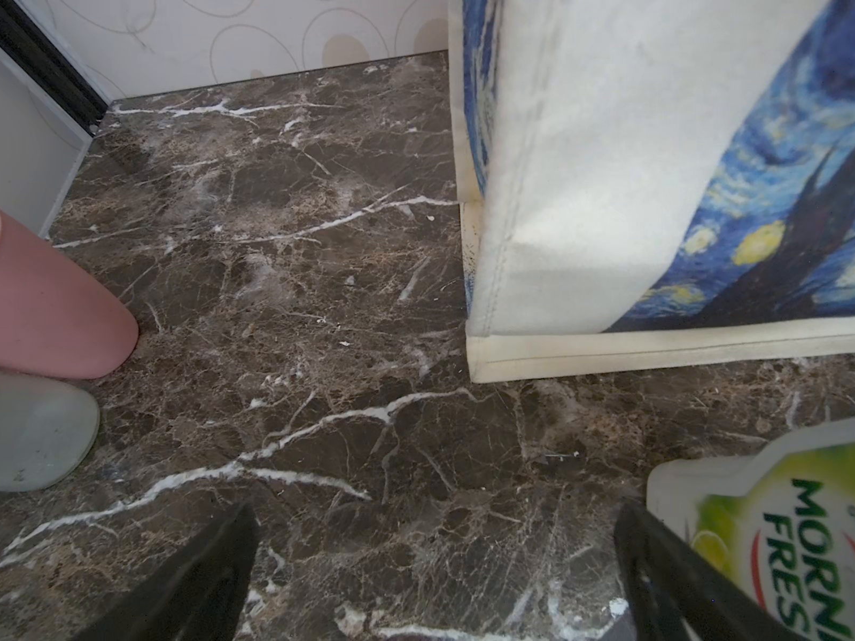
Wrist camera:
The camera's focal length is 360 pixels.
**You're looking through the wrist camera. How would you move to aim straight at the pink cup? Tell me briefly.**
Shift 22.7 centimeters left and 0.3 centimeters up.

